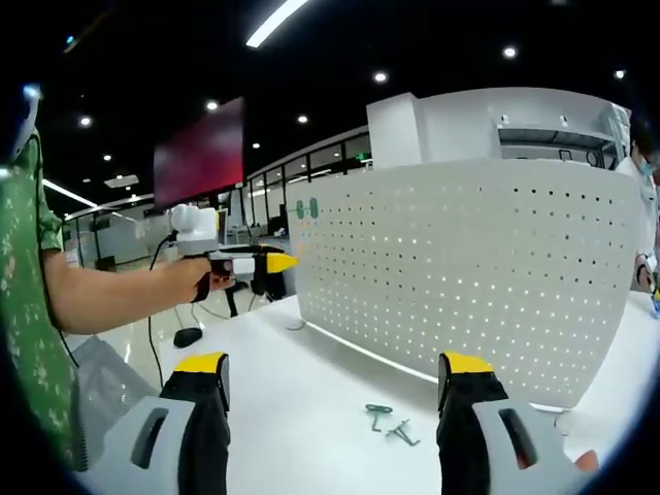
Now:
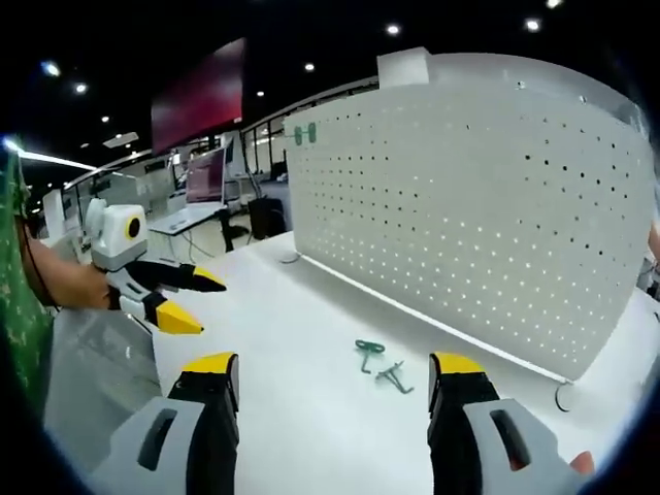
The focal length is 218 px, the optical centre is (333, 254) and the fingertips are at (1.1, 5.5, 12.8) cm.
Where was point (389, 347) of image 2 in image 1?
[397, 408]
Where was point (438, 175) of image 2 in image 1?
[435, 237]
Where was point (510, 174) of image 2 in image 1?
[501, 229]
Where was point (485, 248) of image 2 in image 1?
[481, 300]
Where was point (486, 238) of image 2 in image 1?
[482, 291]
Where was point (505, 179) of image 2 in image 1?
[497, 234]
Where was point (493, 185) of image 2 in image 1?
[487, 243]
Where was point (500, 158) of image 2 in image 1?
[492, 217]
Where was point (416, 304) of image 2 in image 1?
[420, 359]
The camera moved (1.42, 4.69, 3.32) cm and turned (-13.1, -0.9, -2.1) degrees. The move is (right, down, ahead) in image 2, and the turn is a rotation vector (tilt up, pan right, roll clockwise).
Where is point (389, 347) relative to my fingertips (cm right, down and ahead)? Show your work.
Match in image 1: (397, 408)
Lens distortion: too large to triangulate
Depth by eye ≈ 29.7 cm
Right of the camera ≈ 8.4 cm
Down from the camera ≈ 13.8 cm
From the fingertips = (right, down, depth) − fingertips = (8.4, 13.8, 29.7) − (1.1, 5.5, 12.8) = (7.3, 8.3, 16.9) cm
If I closed now, would that point be between the fingertips? no
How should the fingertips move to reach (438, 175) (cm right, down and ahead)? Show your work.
Match in image 1: (435, 237)
Lens distortion: too large to triangulate
Depth by eye ≈ 25.2 cm
Right of the camera ≈ 13.9 cm
Down from the camera ≈ -10.5 cm
From the fingertips = (right, down, depth) − fingertips = (13.9, -10.5, 25.2) − (1.1, 5.5, 12.8) = (12.8, -16.0, 12.4) cm
If I closed now, would that point be between the fingertips? no
